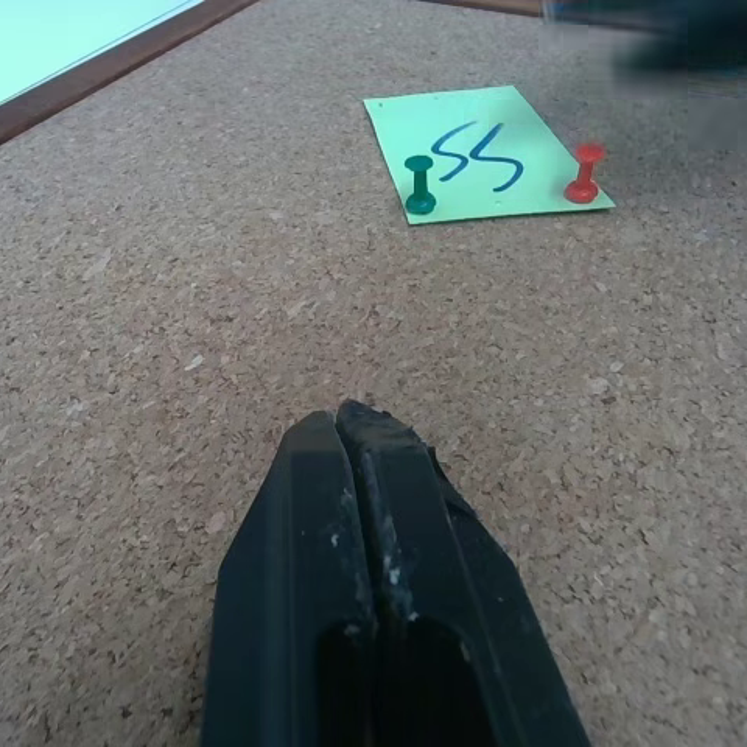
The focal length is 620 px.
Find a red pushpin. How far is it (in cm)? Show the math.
Location: (581, 190)
Endpoints: (578, 202), (595, 144)
Size in pixels = √((595 - 578)² + (202 - 144)²) = 60 px
Real size ≈ 1.4 cm
Distance from the camera = focal length · real size / size in pixels = 620 · 1.4 / 60 = 14.5 cm
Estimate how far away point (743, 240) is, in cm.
14.5
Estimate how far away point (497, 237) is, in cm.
14.9
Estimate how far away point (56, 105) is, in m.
0.20
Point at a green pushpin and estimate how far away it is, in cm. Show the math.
Location: (422, 201)
Endpoints: (420, 156), (420, 213)
Size in pixels = 213 - 156 = 57 px
Real size ≈ 1.5 cm
Distance from the camera = focal length · real size / size in pixels = 620 · 1.5 / 57 = 16.3 cm
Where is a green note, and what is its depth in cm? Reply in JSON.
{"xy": [501, 164], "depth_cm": 17.1}
